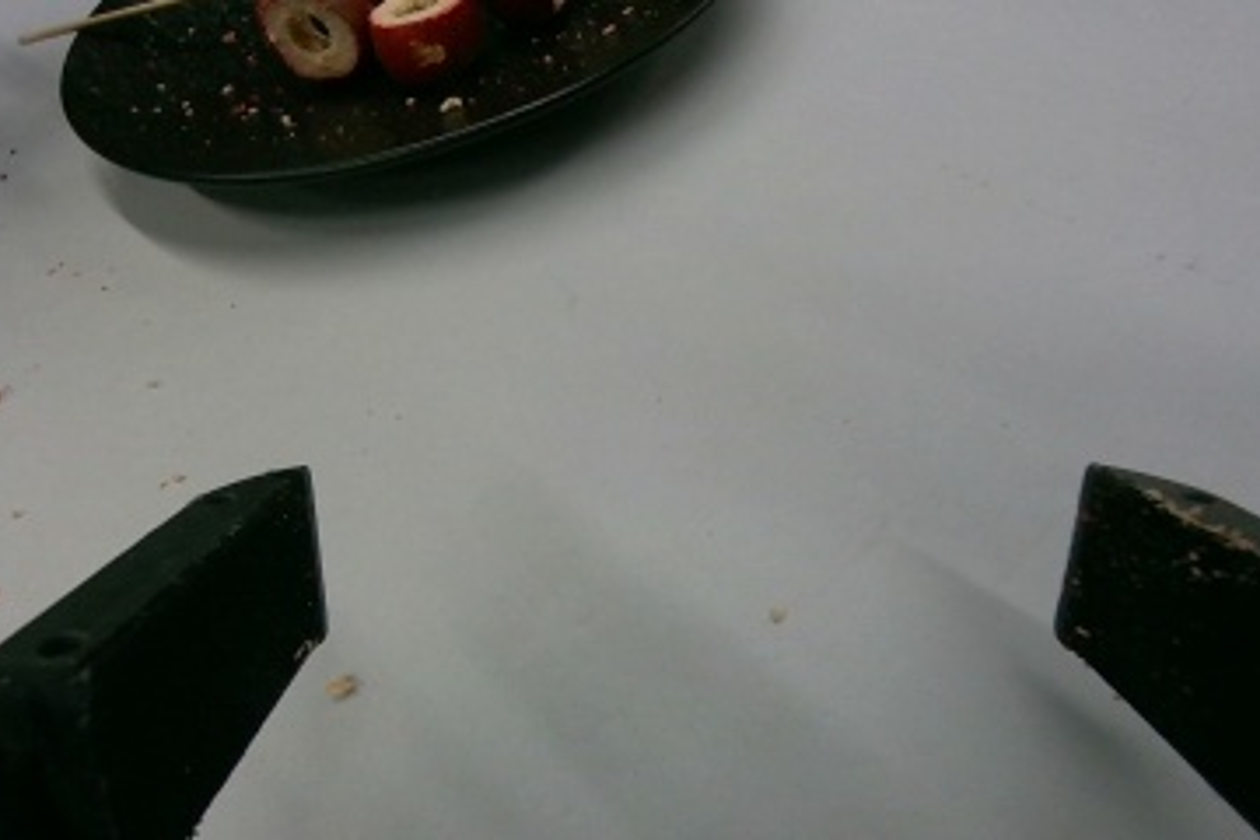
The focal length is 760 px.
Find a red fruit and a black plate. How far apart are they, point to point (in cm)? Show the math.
Red fruit: at (442, 47), depth ≈ 19.5 cm
Black plate: at (190, 106), depth ≈ 20.9 cm
Difference in the image plane ≈ 7.4 cm
Depth difference = 20.9 - 19.5 = 1.4 cm
Distance = √(difference in the image plane² + depth difference²) = √(7.4² + 1.4²) = 7.5 cm
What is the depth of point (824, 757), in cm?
10.3
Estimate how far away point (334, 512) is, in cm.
14.0
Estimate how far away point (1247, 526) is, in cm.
6.8
